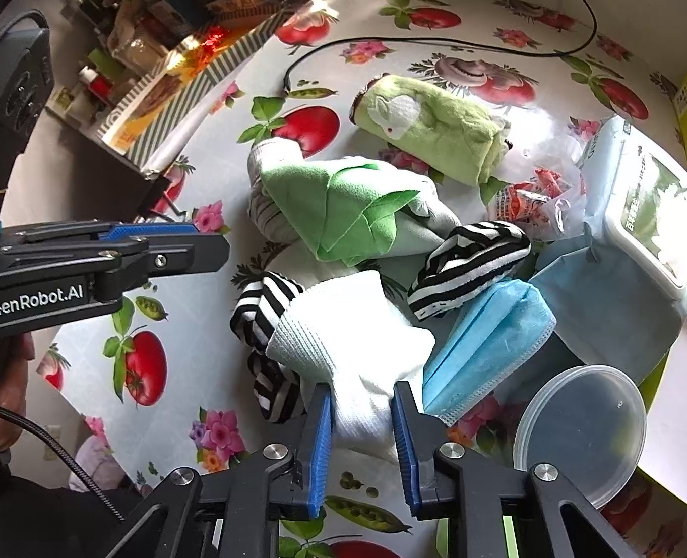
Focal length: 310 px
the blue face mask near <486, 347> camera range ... 12.6 cm
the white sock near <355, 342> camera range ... 11.7 cm
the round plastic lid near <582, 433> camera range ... 9.1 cm
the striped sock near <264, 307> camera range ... 15.5 cm
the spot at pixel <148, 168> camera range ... 32.5 cm
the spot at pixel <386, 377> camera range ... 11.0 cm
